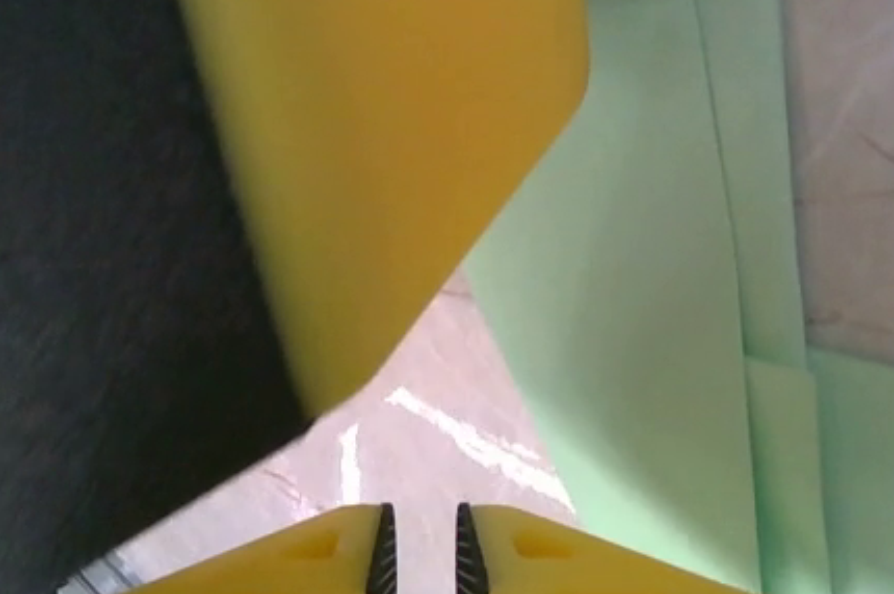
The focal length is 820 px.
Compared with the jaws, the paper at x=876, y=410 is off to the right.
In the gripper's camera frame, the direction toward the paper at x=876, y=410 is up.
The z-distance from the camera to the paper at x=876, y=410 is 0.083m.
